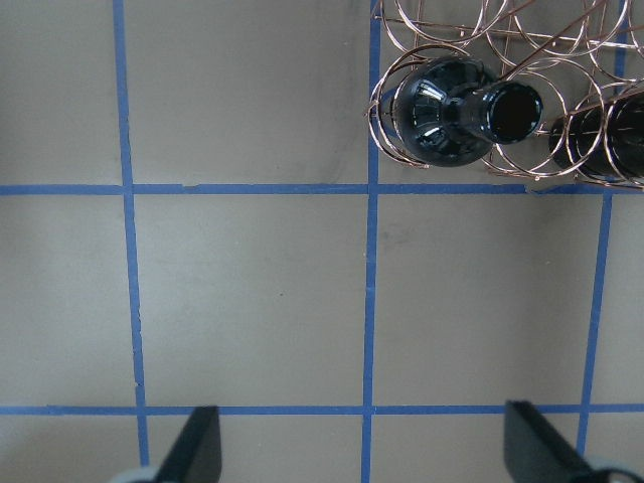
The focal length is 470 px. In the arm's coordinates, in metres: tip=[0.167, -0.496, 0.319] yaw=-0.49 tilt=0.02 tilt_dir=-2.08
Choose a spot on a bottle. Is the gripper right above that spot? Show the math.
Bottle: pixel (453, 110)
Where the gripper would land: (336, 264)
Gap right in the picture ≈ 0.063 m
Gap up in the picture ≈ 0.120 m
Picture right, in the arm's axes = (cos(yaw), sin(yaw)) = (cos(-0.49), sin(-0.49)) = (0.882, -0.471)
Picture up, in the arm's axes = (-sin(yaw), cos(yaw)) = (0.471, 0.882)
Move = gap right × picture right + gap up × picture up = 0.063 × (0.882, -0.471) + 0.120 × (0.471, 0.882) = (0.112, 0.076) m
Goal = tip + move = (0.167, -0.496) + (0.112, 0.076) = (0.279, -0.420) m
Distance to move = √(0.112² + 0.076²) = 0.135 m
Lined up (within 0.02 m)? 0.135 ≥ 0.02, so no
